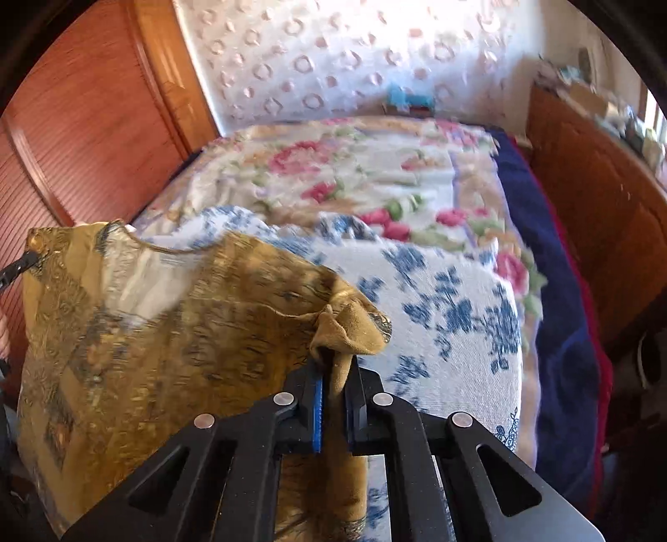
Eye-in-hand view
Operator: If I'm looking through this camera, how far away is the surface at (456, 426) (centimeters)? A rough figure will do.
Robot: ~6cm.
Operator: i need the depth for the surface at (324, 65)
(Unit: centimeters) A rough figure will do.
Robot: ~122cm.
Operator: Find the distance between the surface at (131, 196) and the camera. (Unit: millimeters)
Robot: ~767mm.
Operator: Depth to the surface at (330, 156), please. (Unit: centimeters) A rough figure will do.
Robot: ~76cm.
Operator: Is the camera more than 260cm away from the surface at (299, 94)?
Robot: No.
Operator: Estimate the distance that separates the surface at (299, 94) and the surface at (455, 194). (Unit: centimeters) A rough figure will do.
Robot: ~148cm.
